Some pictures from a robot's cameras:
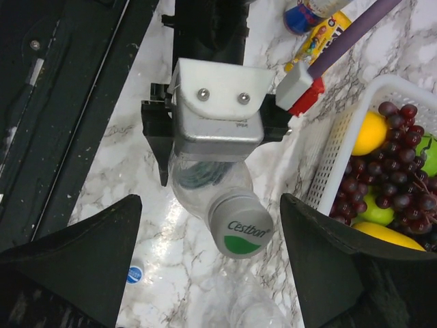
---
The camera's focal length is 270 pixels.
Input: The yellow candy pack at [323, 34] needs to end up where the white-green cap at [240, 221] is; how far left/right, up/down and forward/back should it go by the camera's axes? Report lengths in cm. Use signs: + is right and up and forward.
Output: [-15.0, -22.9, -27.8]
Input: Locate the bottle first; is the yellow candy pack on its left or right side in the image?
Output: right
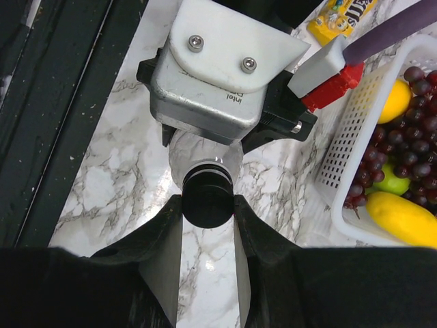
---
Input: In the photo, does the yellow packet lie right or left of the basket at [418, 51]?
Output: left
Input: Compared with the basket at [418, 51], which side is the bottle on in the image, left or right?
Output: left
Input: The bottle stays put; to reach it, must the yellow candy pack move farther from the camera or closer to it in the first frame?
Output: closer
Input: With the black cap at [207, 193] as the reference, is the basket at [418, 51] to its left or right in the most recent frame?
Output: right
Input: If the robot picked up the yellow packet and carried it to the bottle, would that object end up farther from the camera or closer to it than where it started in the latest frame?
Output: closer
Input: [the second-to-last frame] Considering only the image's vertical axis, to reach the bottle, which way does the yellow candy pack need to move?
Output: down
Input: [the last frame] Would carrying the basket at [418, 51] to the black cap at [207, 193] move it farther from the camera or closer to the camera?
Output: closer
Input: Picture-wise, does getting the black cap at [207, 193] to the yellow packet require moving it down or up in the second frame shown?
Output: up
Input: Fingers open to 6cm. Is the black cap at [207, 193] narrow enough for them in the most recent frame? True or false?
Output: true
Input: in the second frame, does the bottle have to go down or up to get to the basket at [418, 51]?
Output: up
